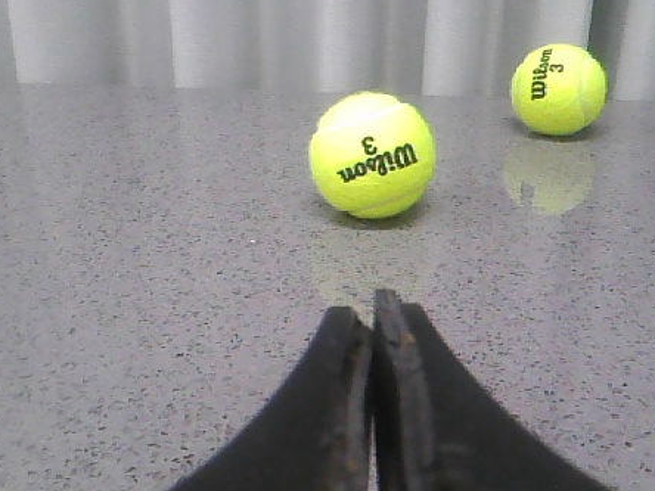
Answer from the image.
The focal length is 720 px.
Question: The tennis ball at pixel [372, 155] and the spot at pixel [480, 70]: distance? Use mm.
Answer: About 339 mm apart.

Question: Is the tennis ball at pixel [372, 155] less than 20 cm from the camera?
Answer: no

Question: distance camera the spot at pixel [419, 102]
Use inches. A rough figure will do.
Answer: Somewhere near 25 in.

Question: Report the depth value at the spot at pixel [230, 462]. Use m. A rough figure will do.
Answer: It's about 0.08 m away.

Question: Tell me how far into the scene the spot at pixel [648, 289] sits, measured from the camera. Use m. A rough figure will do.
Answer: Roughly 0.32 m.

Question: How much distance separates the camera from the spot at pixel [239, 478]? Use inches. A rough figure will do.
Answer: Depth: 3 in.

